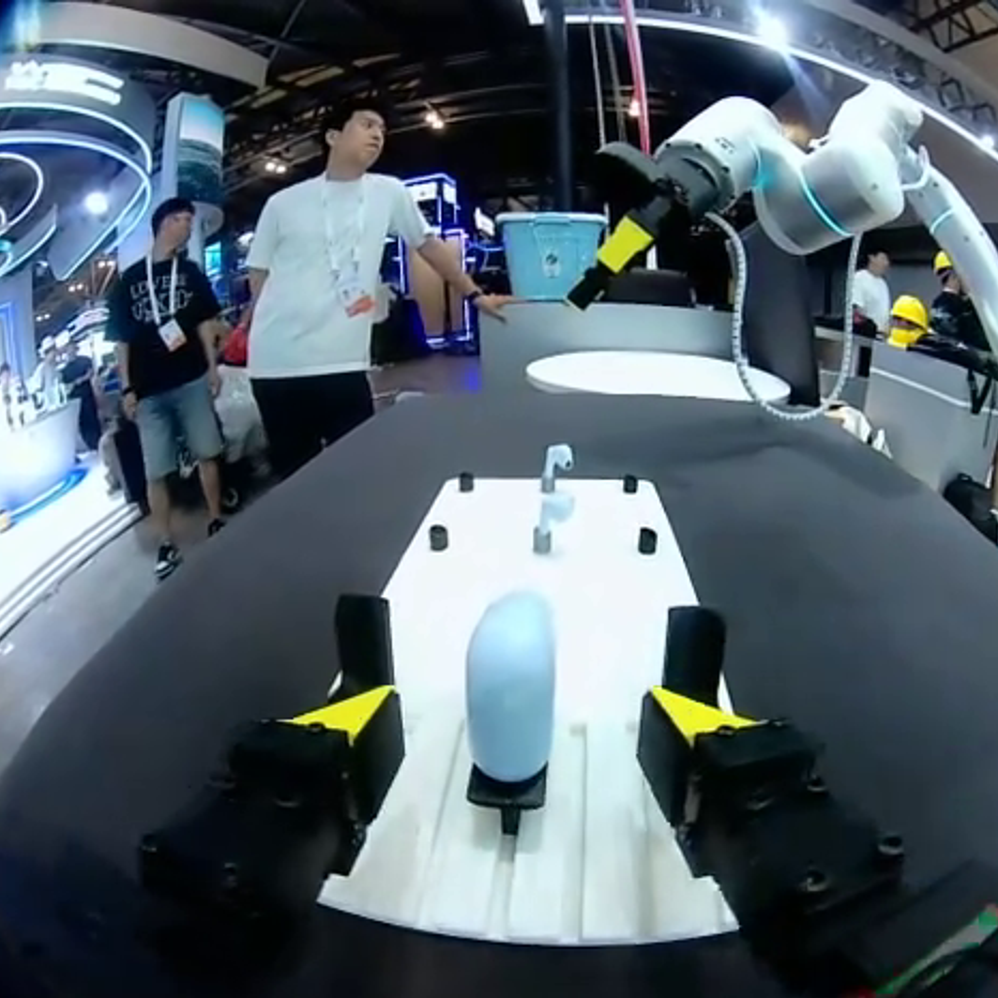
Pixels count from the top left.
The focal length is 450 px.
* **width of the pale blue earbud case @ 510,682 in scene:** 2.1 cm
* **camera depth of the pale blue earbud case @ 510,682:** 10.0 cm
